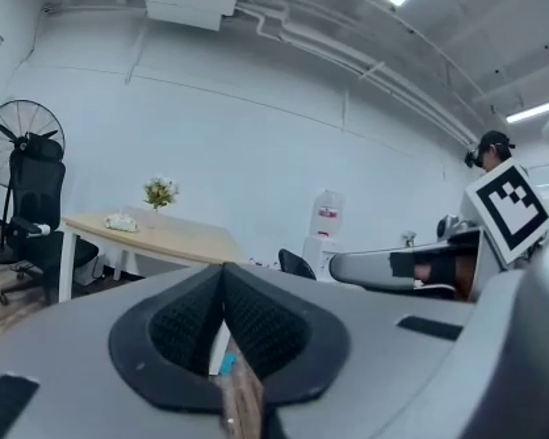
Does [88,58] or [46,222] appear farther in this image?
[88,58]

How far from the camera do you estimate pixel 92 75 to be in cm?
118.0

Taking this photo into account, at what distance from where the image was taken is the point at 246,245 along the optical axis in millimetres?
2038

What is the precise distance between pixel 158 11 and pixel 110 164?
175.8 cm

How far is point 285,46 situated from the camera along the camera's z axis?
1.964 m

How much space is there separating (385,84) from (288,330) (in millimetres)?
2962

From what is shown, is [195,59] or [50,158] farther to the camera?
[195,59]

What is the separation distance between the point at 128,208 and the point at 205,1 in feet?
6.998

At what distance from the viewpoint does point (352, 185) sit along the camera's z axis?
8.071ft

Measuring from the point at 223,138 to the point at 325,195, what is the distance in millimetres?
1219

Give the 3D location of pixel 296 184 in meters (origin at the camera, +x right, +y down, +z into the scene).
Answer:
(0.241, -0.369, 2.165)

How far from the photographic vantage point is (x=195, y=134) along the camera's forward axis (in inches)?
67.27

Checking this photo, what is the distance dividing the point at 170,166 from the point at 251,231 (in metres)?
1.050

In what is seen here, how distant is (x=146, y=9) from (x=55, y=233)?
2.626 m

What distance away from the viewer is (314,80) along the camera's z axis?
2.151 metres

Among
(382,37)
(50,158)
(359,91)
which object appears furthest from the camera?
(359,91)

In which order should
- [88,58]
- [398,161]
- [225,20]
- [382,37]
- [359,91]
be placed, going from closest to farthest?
[88,58], [225,20], [382,37], [359,91], [398,161]

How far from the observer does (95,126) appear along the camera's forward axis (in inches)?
51.73

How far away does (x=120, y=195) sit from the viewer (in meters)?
1.523

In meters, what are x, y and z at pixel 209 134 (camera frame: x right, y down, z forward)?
(-0.627, -0.834, 1.761)

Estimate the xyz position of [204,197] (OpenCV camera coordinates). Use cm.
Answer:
(-66.9, -19.5, 182.1)

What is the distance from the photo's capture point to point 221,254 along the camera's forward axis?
1.032m

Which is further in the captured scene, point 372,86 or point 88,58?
point 372,86
